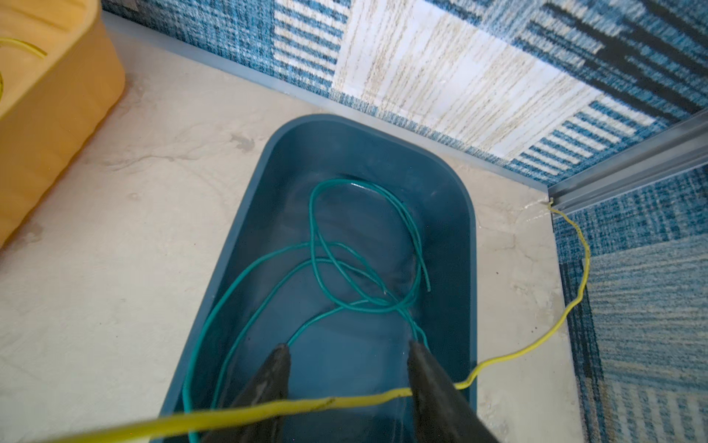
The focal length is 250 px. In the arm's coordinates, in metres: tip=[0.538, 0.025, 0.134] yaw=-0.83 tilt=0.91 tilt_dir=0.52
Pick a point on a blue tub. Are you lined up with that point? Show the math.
Blue tub: pixel (350, 354)
Where the gripper would land if lowered vertically: (308, 348)
Error right in the image: about 0.033 m
Error up in the image: about -0.005 m
Image right, in the arm's axes = (cos(yaw), sin(yaw)) = (cos(-0.83), sin(-0.83)) = (0.675, -0.738)
Image up, in the arm's axes = (-sin(yaw), cos(yaw)) = (0.738, 0.675)
Move = error right * image right + error up * image up = 0.033 * (0.675, -0.738) + (-0.005) * (0.738, 0.675) = (0.019, -0.028) m
Target = tip + move = (0.538, 0.025) + (0.019, -0.028) = (0.557, -0.003) m
Length of the move = sqrt(0.019^2 + (-0.028)^2) = 0.034 m
Lined up (within 0.02 m)? 0.034 >= 0.02, so no
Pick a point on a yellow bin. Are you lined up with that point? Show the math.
Yellow bin: pixel (62, 89)
Where the gripper would land if lowered vertically: (308, 348)
Error right in the image: about -0.170 m
Error up in the image: about 0.143 m
Image right, in the arm's axes = (cos(yaw), sin(yaw)) = (cos(-0.83), sin(-0.83)) = (0.675, -0.738)
Image up, in the arm's axes = (-sin(yaw), cos(yaw)) = (0.738, 0.675)
Move = error right * image right + error up * image up = -0.170 * (0.675, -0.738) + 0.143 * (0.738, 0.675) = (-0.009, 0.222) m
Target = tip + move = (0.538, 0.025) + (-0.009, 0.222) = (0.529, 0.247) m
Length of the move = sqrt((-0.009)^2 + 0.222^2) = 0.222 m
Lined up (within 0.02 m)? 0.222 >= 0.02, so no
